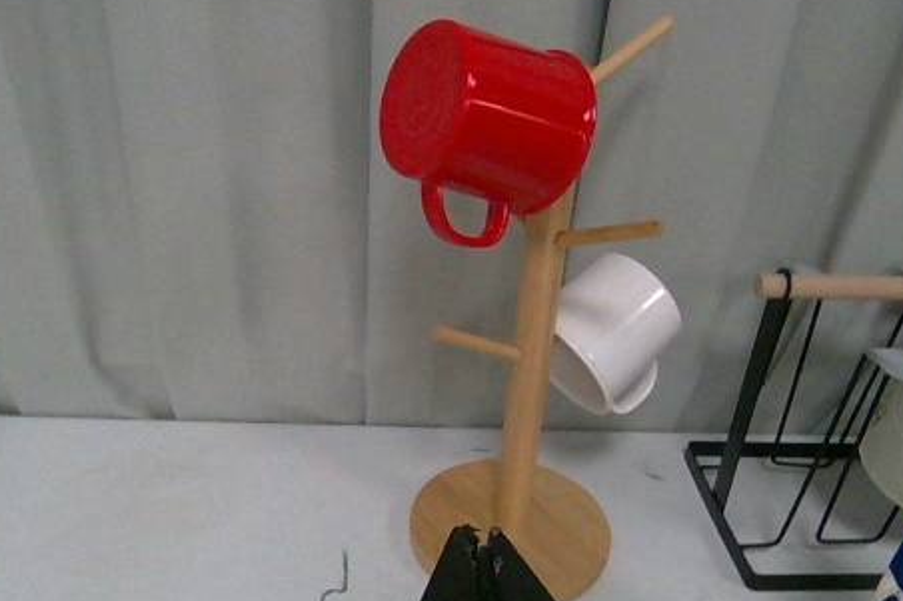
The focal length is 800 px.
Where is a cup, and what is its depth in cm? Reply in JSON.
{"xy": [490, 118], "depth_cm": 31.6}
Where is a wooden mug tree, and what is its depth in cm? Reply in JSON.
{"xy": [552, 518], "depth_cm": 50.4}
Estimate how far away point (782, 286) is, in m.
0.43
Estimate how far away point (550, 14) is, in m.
0.41
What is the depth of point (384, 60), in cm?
42.1
